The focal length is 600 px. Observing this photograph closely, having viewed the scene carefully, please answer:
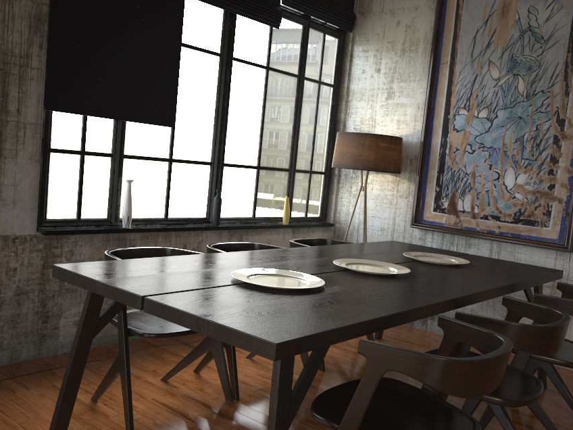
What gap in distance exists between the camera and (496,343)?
2.71 m

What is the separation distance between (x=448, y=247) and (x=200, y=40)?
10.9ft

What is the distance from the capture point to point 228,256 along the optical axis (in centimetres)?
406

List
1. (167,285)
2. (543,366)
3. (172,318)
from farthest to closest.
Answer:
(543,366) → (167,285) → (172,318)

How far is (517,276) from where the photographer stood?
4.45 meters

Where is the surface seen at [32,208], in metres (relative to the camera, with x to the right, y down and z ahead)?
(-1.87, -0.05, 4.36)

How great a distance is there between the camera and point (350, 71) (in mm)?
7220

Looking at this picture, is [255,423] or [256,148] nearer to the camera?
[255,423]

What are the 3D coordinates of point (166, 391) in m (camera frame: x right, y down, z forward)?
(-0.84, 1.24, 4.17)

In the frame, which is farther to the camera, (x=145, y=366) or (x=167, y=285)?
(x=145, y=366)

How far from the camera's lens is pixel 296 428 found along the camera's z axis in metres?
3.80

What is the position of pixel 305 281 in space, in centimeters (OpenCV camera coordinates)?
(11, 38, 342)

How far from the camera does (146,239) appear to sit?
520cm

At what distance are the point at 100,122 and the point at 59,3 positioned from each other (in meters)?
0.94

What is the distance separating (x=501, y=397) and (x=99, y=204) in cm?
337

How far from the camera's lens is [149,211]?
5.31 metres

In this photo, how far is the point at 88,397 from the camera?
3932 mm

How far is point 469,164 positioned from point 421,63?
1275mm

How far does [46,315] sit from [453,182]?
417 centimetres

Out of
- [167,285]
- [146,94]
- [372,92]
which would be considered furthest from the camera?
[372,92]

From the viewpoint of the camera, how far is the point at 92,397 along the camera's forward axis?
3.89 metres

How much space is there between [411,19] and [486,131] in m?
1.58
